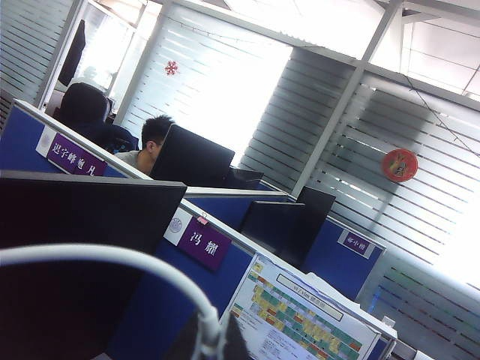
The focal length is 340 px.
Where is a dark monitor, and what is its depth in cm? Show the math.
Position in the image: (190, 159)
Endpoints: (161, 150), (224, 176)
Span in the image = sqrt((224 - 161)**2 + (176 - 150)**2) = 68 px
Actual span ~ 27.5 cm
Distance = focal length * actual span / span in the image = 340 * 27.5 / 68 = 137.5 cm
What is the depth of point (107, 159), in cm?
88.3
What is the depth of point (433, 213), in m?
1.71
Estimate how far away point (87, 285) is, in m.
0.49
